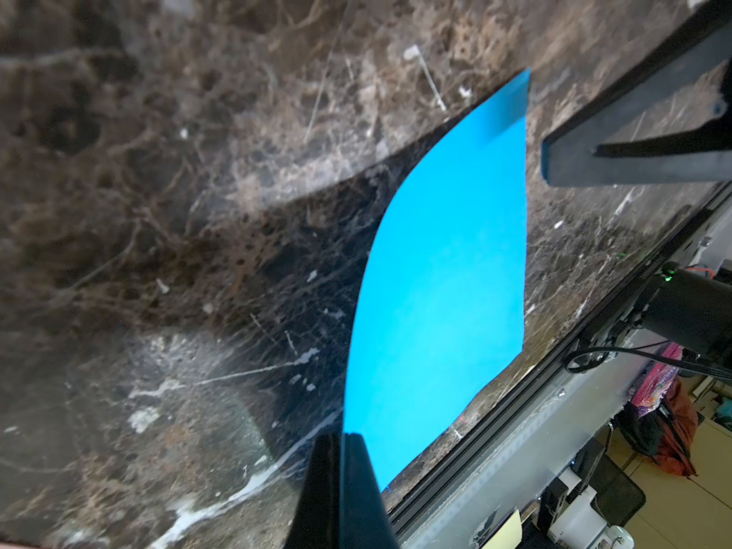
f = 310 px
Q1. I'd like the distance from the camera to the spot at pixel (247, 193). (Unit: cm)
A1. 8.1 centimeters.

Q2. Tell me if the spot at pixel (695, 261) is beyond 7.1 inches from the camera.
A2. Yep.

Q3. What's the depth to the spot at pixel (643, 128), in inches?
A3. 7.8 inches.

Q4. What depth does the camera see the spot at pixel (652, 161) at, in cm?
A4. 10.6 centimeters.

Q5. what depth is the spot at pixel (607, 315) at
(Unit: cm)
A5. 31.0 centimeters.

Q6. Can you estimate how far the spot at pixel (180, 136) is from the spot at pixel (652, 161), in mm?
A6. 138 millimeters.

